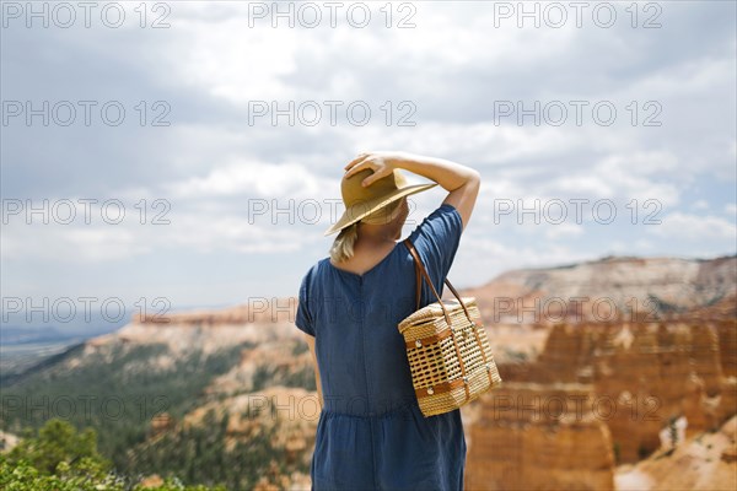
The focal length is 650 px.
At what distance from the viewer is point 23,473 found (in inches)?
143

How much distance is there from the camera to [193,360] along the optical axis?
51.0 meters

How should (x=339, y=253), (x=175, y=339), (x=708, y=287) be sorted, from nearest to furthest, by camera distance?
(x=339, y=253), (x=708, y=287), (x=175, y=339)

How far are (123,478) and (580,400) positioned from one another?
15734 millimetres

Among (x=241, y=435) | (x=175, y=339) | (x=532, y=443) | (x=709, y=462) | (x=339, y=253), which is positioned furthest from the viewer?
(x=175, y=339)

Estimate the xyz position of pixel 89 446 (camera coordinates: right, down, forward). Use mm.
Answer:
(-4962, 3566, 11523)

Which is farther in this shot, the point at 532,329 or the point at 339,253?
the point at 532,329

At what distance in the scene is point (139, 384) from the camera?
41375mm

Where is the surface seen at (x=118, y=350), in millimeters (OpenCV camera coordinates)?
(-20066, 8431, 52094)

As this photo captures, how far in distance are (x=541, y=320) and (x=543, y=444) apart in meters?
37.2

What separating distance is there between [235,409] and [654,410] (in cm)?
2010

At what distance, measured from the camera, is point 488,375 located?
179 cm

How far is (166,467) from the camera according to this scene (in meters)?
25.7

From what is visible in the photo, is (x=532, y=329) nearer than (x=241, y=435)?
No

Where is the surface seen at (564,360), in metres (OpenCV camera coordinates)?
(8.07, 4.73, 26.73)

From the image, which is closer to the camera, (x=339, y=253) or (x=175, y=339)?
(x=339, y=253)

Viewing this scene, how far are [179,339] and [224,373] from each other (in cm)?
1112

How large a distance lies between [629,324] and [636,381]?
3598 mm

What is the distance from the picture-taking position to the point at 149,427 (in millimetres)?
30562

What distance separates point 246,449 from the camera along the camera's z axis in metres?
28.1

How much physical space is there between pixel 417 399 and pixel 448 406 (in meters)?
0.13

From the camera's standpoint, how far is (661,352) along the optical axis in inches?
992

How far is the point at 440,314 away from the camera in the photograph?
168cm
